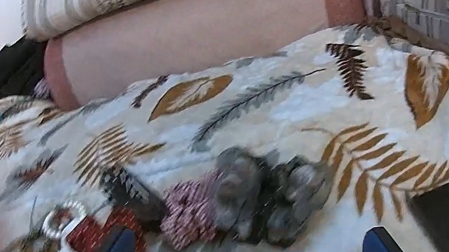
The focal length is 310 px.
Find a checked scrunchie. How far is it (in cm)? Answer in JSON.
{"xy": [190, 208], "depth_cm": 27.8}
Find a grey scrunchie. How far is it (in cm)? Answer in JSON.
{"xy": [268, 193], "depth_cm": 24.8}
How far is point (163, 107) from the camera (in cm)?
49.5
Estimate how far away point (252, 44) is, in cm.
63.4
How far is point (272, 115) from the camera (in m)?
0.41
